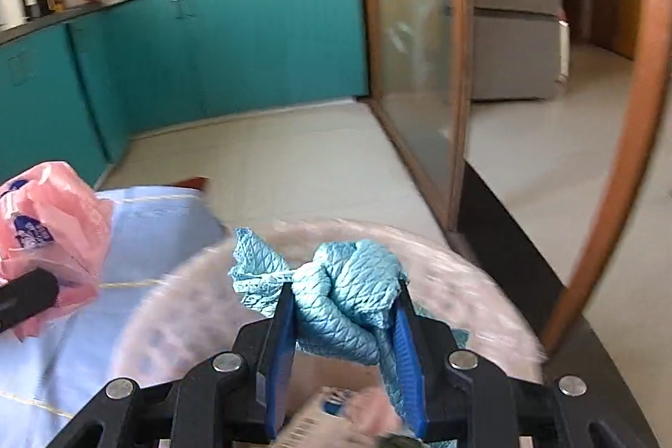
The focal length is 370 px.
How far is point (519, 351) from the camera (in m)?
0.21
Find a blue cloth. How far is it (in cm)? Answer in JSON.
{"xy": [61, 363], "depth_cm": 24.5}
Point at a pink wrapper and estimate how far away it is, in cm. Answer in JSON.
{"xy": [48, 220], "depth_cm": 11.7}
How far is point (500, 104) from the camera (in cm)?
185.4
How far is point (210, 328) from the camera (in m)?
0.28
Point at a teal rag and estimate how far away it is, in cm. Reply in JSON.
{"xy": [350, 285], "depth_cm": 10.7}
